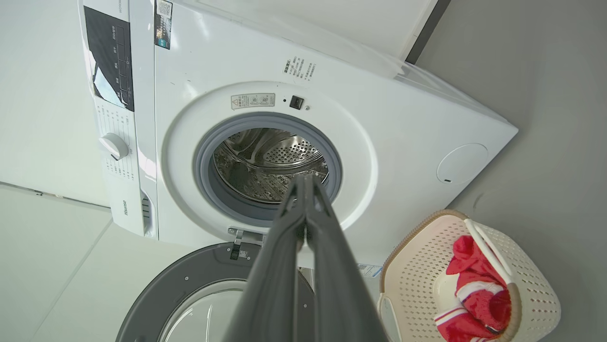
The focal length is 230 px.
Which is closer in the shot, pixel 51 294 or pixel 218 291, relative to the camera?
pixel 218 291

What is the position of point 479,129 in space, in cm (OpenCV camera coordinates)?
(36.3, -7.9, 46.3)

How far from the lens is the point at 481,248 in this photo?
13.53 inches

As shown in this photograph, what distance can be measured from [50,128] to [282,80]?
1298 millimetres

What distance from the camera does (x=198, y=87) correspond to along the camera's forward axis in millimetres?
401

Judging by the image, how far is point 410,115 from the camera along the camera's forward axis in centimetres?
43.9

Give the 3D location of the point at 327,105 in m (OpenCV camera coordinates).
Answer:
(0.050, -0.120, 0.440)

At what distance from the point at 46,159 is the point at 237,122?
52.83 inches

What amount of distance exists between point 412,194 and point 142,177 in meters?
0.634

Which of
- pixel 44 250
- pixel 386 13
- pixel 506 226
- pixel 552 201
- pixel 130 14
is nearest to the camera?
pixel 130 14

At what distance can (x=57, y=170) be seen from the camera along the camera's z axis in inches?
45.90

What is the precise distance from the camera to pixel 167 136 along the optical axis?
46.2cm

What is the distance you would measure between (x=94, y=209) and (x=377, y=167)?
5.004 feet

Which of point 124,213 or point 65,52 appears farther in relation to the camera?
point 65,52

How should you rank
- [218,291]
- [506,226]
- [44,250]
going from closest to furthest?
[506,226]
[218,291]
[44,250]

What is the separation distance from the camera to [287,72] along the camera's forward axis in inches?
15.27

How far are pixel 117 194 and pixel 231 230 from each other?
291 millimetres

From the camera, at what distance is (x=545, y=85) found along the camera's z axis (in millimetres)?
462

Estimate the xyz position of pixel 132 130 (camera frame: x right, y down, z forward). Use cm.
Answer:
(-33.5, -7.6, 45.7)

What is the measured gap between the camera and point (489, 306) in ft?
1.154

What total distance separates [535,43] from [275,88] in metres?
0.602

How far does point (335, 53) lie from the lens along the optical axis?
40.4cm

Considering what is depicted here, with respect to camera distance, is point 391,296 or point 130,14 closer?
point 130,14
